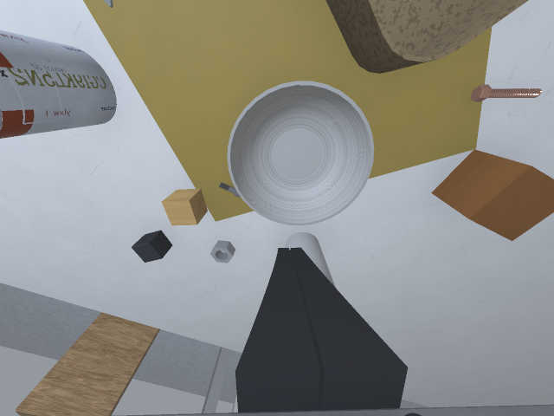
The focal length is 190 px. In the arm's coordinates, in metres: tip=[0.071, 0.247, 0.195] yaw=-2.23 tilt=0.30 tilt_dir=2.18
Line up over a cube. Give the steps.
Cube: at (185, 207)
Where the gripper would land: (291, 179)
Error right in the picture ≈ -0.131 m
Error up in the picture ≈ -0.028 m
Picture right, in the arm's axes = (cos(yaw), sin(yaw)) = (cos(-2.23), sin(-2.23)) = (-0.612, -0.790)
Picture up, in the arm's axes = (-sin(yaw), cos(yaw)) = (0.790, -0.612)
Move = error right × picture right + error up × picture up = -0.131 × (-0.612, -0.790) + (-0.028) × (0.790, -0.612) = (0.058, 0.121) m
Target = tip + move = (0.071, 0.247) + (0.058, 0.121) = (0.129, 0.368) m
Length of the move = √(0.058² + 0.121²) = 0.134 m
Lined up to begin with (within 0.02 m)? 0.134 ≥ 0.02, so no
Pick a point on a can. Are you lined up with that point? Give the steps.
Can: at (50, 87)
Where the gripper would land: (291, 179)
Error right in the picture ≈ -0.199 m
Error up in the picture ≈ 0.098 m
Picture right, in the arm's axes = (cos(yaw), sin(yaw)) = (cos(-2.23), sin(-2.23)) = (-0.612, -0.790)
Picture up, in the arm's axes = (-sin(yaw), cos(yaw)) = (0.790, -0.612)
Move = error right × picture right + error up × picture up = -0.199 × (-0.612, -0.790) + 0.098 × (0.790, -0.612) = (0.199, 0.097) m
Target = tip + move = (0.071, 0.247) + (0.199, 0.097) = (0.270, 0.344) m
Length of the move = √(0.199² + 0.097²) = 0.221 m
Lined up (within 0.02 m)? 0.221 ≥ 0.02, so no
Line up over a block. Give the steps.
Block: at (152, 246)
Where the gripper would land: (291, 179)
Error right in the picture ≈ -0.203 m
Error up in the picture ≈ -0.103 m
Picture right, in the arm's axes = (cos(yaw), sin(yaw)) = (cos(-2.23), sin(-2.23)) = (-0.612, -0.790)
Picture up, in the arm's axes = (-sin(yaw), cos(yaw)) = (0.790, -0.612)
Move = error right × picture right + error up × picture up = -0.203 × (-0.612, -0.790) + (-0.103) × (0.790, -0.612) = (0.043, 0.223) m
Target = tip + move = (0.071, 0.247) + (0.043, 0.223) = (0.114, 0.470) m
Length of the move = √(0.043² + 0.223²) = 0.227 m
Lined up to begin with (within 0.02 m)? 0.227 ≥ 0.02, so no
